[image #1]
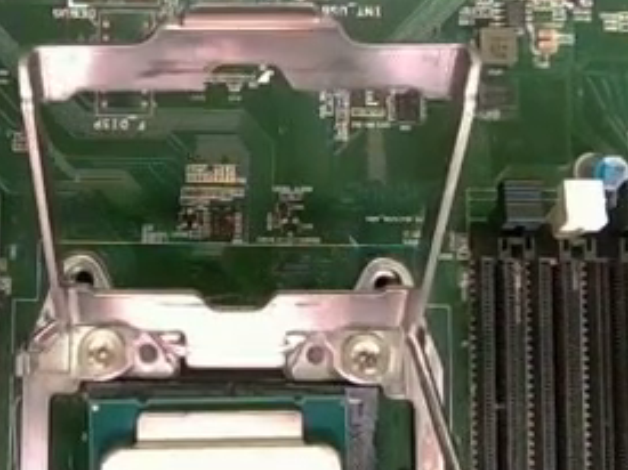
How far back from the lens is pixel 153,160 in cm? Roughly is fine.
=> 17 cm
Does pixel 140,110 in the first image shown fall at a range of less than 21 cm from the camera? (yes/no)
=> Yes
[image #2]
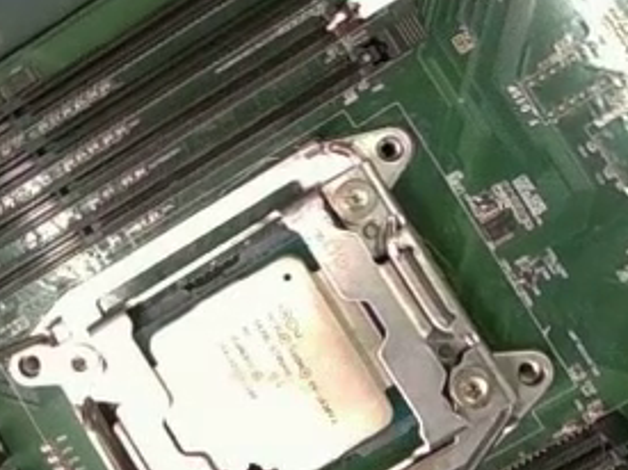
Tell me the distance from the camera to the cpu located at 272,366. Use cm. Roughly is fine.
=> 20 cm
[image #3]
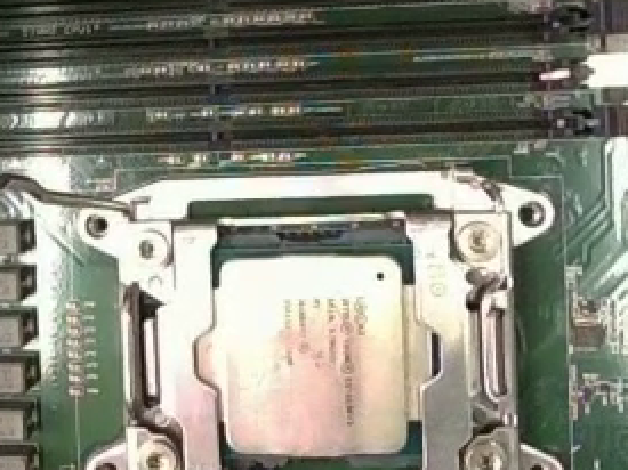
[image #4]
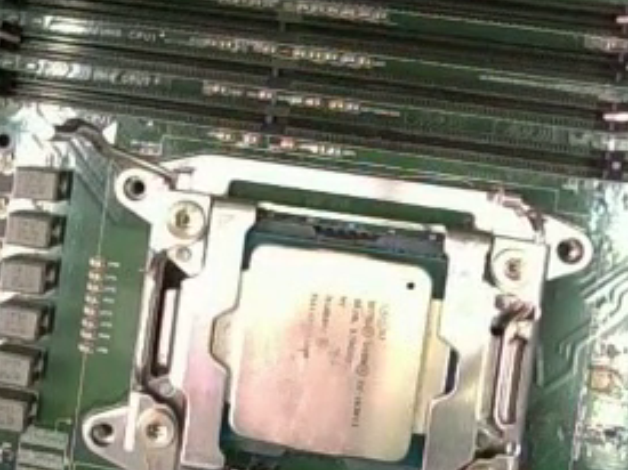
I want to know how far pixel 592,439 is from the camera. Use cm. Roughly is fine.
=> 21 cm
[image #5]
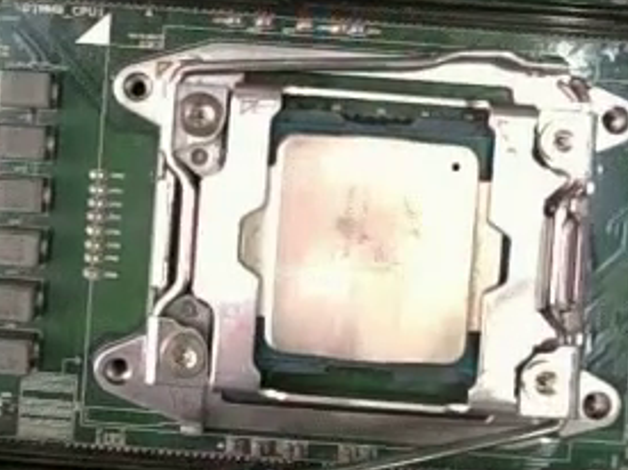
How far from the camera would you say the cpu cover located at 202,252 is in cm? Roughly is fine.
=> 17 cm
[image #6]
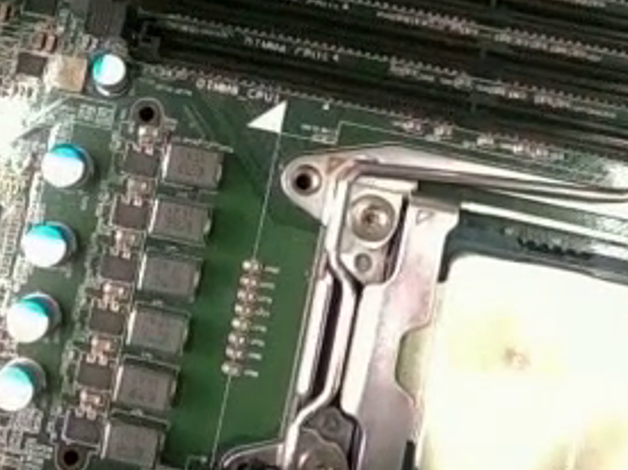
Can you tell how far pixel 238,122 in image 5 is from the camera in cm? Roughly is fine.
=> 17 cm
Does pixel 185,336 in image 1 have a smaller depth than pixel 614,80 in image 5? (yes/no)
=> Yes
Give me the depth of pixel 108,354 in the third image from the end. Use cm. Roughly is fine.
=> 20 cm
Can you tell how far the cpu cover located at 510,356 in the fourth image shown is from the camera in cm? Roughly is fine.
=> 20 cm
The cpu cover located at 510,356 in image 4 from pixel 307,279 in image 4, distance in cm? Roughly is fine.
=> 4 cm
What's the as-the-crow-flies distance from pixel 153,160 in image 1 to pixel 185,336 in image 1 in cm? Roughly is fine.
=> 3 cm
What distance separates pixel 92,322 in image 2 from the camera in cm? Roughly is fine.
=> 20 cm
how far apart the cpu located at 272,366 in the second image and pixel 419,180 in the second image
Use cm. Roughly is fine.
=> 5 cm
